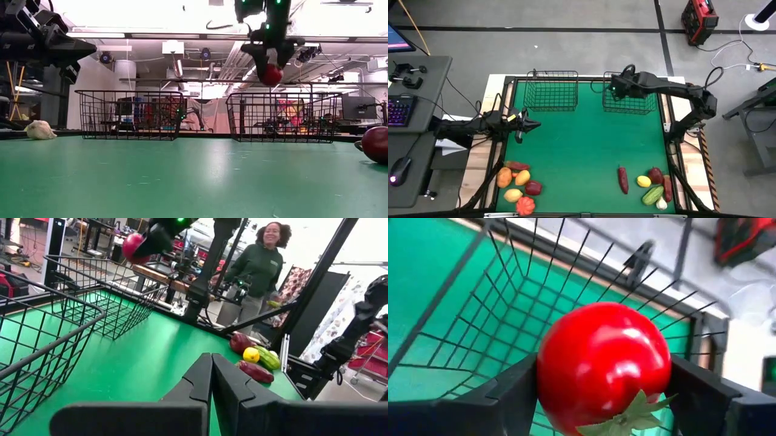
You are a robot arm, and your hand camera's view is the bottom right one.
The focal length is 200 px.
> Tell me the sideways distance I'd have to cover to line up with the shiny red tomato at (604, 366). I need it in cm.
Left by 0.3 cm.
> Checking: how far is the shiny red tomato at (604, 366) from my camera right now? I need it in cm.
7.7 cm.
